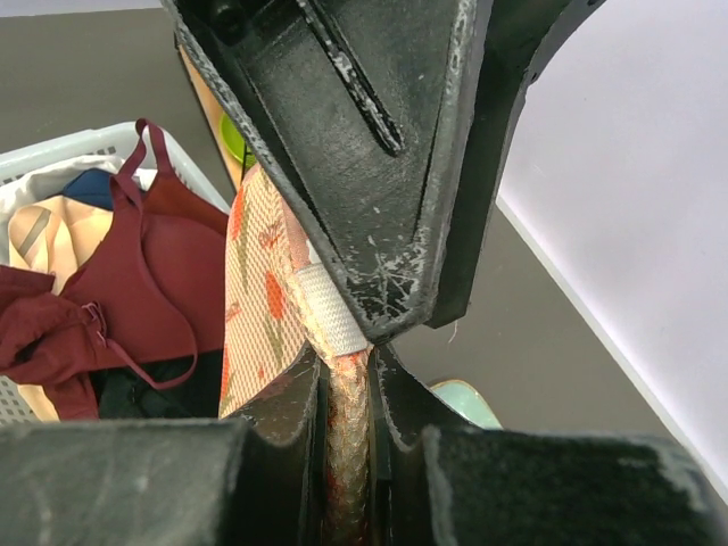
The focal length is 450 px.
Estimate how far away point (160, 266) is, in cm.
34.3
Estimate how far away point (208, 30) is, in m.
0.09
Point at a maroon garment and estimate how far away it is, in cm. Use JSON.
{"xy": [145, 302], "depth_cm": 33.4}
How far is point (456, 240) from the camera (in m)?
0.13
